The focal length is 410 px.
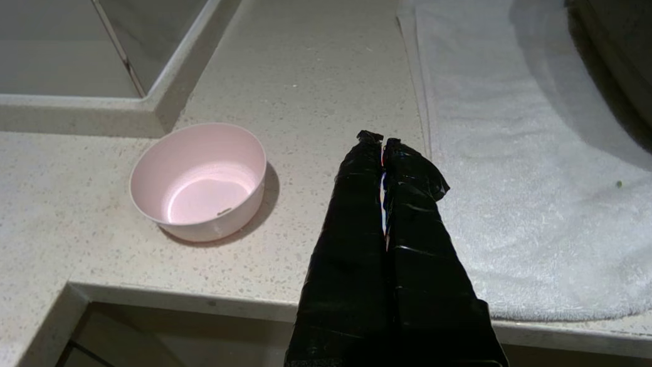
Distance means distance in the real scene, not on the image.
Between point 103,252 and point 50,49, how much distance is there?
0.656ft

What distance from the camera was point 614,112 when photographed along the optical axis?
16.65 inches

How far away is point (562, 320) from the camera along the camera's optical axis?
1.008ft

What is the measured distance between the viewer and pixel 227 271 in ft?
1.150

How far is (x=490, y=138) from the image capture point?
0.415m

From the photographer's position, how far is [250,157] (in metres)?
0.395

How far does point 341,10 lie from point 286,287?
436mm

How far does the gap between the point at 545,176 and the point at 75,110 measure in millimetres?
475

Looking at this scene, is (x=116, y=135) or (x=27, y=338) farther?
(x=116, y=135)

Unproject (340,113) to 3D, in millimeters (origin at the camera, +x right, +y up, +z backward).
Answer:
(17, 78, -462)

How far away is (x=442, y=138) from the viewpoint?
42.2 cm

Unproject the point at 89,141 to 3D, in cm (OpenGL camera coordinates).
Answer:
(-25.5, 4.5, -44.7)

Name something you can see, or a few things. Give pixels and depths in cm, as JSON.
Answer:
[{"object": "bowl", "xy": [199, 180], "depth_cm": 40.7}]

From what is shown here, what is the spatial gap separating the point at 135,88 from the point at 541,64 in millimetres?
463

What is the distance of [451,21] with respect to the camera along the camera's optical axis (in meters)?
0.562

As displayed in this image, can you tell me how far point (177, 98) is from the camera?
46.5cm

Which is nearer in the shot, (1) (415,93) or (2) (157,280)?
(2) (157,280)
